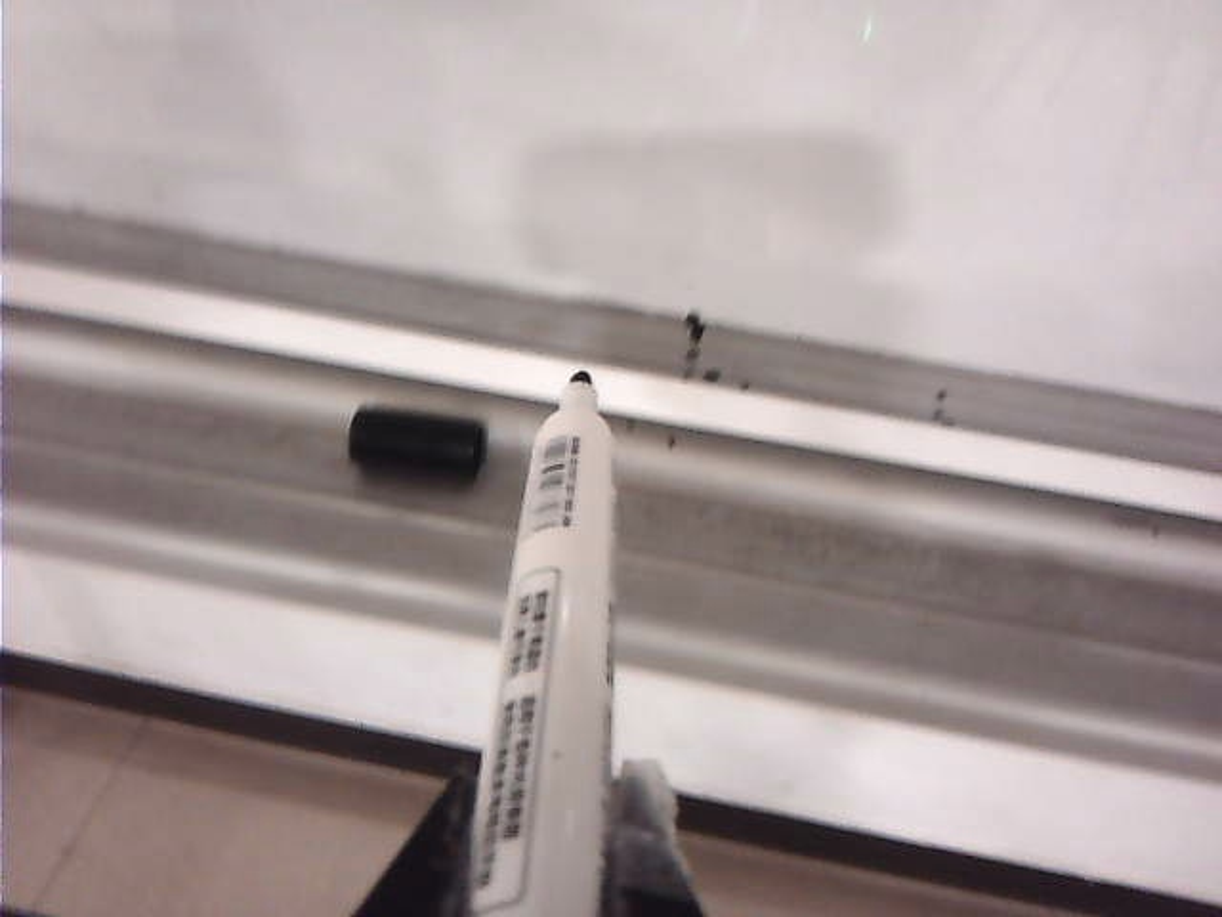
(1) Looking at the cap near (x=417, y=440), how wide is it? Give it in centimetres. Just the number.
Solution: 1.9
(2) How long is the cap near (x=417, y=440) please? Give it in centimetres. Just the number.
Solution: 3.4
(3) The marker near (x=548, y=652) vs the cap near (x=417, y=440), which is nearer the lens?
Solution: marker
